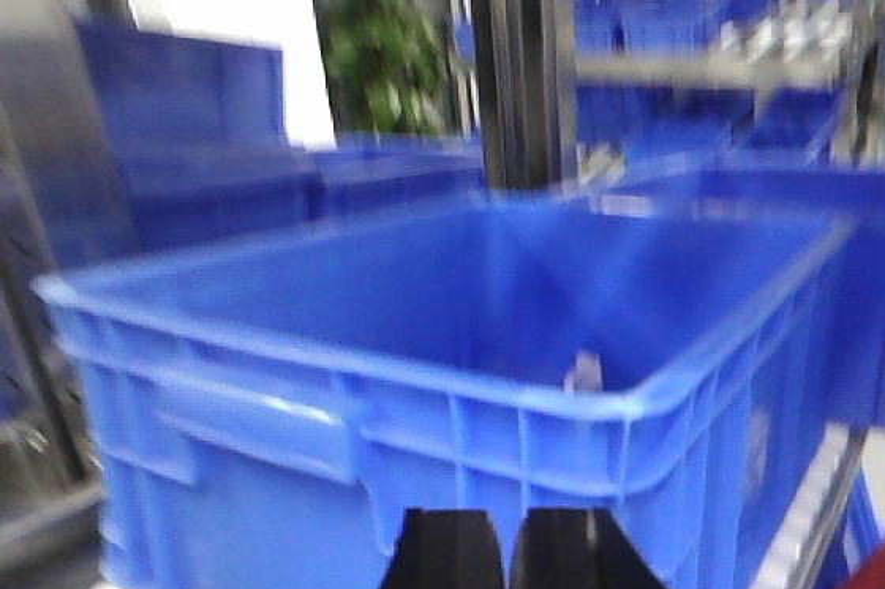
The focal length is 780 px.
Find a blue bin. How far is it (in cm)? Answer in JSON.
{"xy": [293, 387], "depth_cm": 30.3}
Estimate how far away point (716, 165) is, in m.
0.915
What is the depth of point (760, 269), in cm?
60.7
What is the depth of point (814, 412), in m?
0.558
